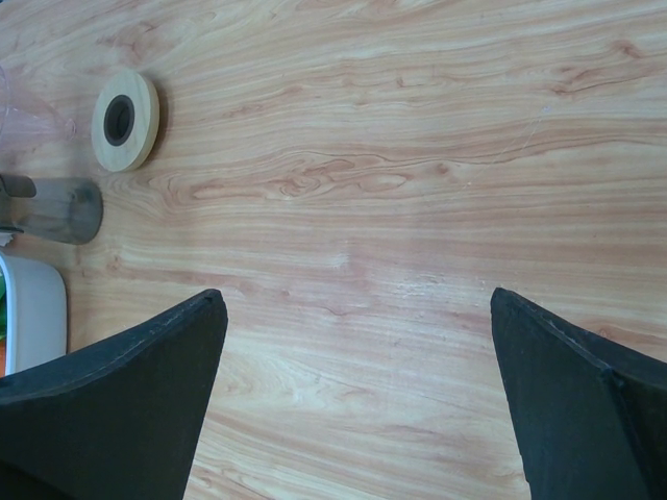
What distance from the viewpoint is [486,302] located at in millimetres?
316

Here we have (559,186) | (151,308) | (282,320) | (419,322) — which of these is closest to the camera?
(559,186)

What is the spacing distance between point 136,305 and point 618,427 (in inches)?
21.82

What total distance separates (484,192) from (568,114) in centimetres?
7.5

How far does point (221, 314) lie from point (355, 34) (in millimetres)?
324

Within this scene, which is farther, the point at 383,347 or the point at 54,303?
the point at 54,303

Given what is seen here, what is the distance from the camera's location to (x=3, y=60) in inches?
30.71

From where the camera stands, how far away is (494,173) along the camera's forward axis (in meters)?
0.317

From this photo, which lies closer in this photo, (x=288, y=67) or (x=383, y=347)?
(x=383, y=347)

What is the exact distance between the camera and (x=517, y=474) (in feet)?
0.984

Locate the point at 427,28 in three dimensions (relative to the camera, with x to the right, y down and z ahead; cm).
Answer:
(7.6, -17.7, 35.1)

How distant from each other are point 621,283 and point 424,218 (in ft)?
0.465

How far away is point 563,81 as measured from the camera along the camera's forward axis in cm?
29.3

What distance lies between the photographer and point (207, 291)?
0.474 ft

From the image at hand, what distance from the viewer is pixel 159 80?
0.540 meters

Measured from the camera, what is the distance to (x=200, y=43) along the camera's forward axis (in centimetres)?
50.3

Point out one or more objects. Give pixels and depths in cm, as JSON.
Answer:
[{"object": "cone", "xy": [16, 109], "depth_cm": 74.6}]

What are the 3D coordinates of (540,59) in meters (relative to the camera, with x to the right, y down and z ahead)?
(0.145, -0.133, 0.302)
